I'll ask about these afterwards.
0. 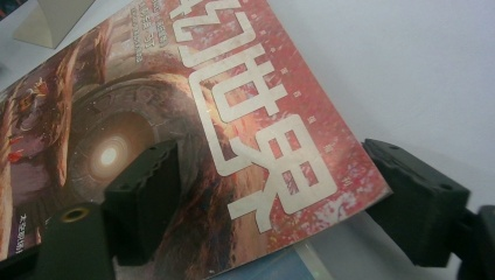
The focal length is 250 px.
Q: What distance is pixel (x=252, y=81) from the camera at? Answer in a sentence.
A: It's roughly 132 millimeters from the lens.
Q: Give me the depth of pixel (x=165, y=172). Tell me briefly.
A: Roughly 86 millimeters.
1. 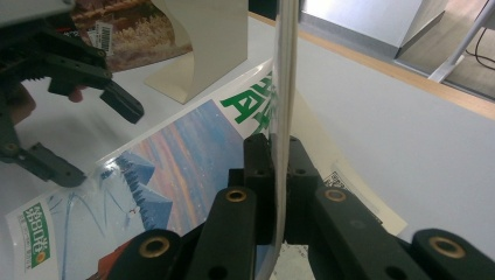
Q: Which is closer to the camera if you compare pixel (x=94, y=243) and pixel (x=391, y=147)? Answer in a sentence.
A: Pixel (x=94, y=243) is closest.
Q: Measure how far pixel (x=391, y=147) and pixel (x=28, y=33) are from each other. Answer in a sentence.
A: The distance is about 339 millimeters.
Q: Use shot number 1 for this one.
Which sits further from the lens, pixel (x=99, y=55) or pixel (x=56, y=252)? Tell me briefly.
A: Looks like pixel (x=99, y=55).
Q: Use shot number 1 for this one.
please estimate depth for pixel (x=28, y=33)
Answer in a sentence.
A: The camera is 182 millimeters from pixel (x=28, y=33).
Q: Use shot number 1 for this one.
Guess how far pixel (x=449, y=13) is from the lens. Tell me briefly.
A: Estimated at 2026 millimeters.
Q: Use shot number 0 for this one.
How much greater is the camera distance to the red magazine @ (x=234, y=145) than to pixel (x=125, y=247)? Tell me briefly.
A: 39 millimeters, approximately.
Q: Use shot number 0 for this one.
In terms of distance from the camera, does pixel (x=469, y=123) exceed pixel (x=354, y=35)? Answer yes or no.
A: no
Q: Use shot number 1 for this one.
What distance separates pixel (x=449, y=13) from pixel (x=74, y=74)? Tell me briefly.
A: Close to 2708 millimeters.
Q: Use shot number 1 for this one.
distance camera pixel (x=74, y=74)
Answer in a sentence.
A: That's 214 millimeters.
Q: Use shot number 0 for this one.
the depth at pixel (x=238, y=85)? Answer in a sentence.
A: It's roughly 132 millimeters from the lens.
